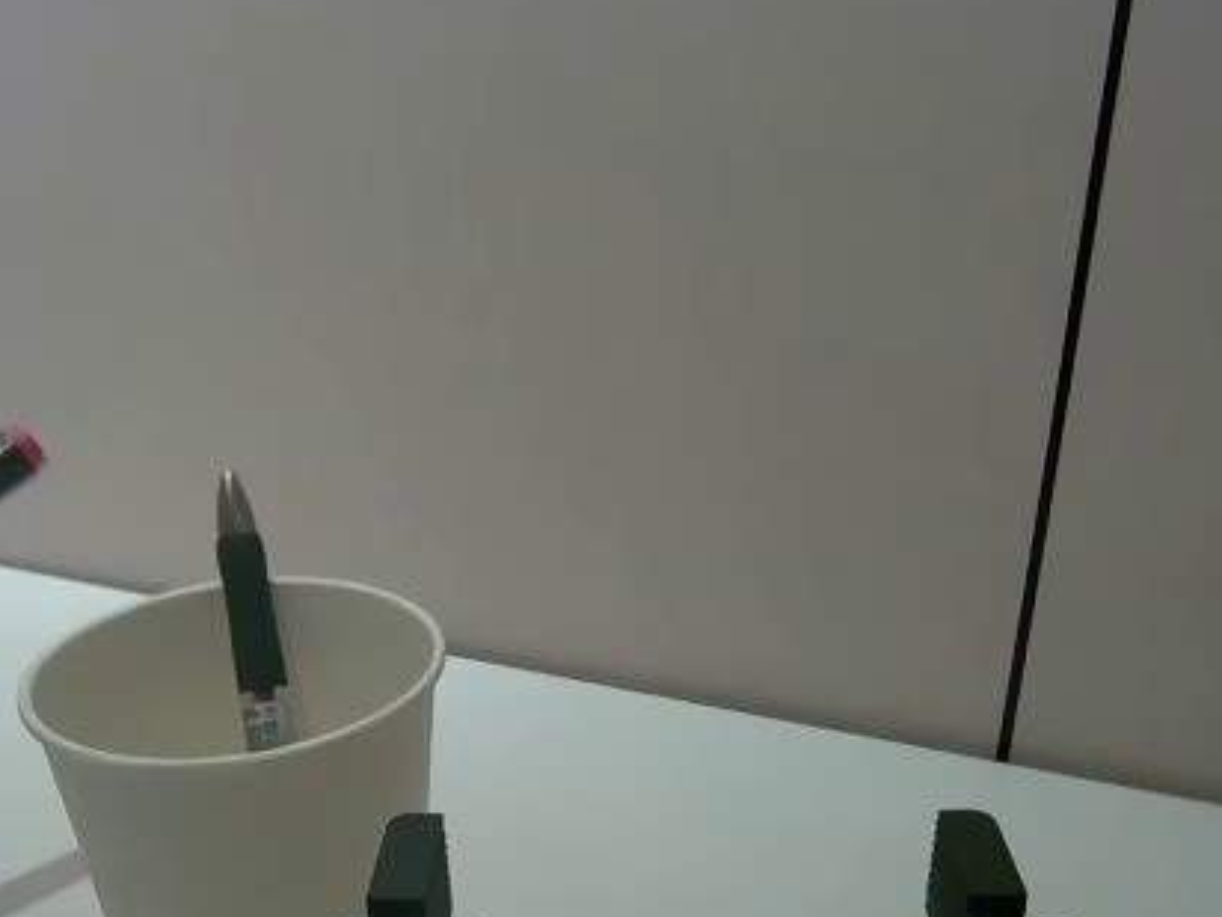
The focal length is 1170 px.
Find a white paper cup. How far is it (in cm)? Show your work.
Pixel: (218, 850)
Endpoints: (102, 907), (426, 782)
Apparent size = √((426 − 102)² + (907 − 782)²) = 347 px
True size ≈ 7.1 cm
Depth = focal length × true size ÷ apparent size = 1170 × 7.1 ÷ 347 = 23.9 cm
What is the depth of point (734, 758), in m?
0.440
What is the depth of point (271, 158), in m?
0.450
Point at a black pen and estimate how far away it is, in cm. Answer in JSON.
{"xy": [238, 547], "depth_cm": 28.2}
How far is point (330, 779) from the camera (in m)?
0.227
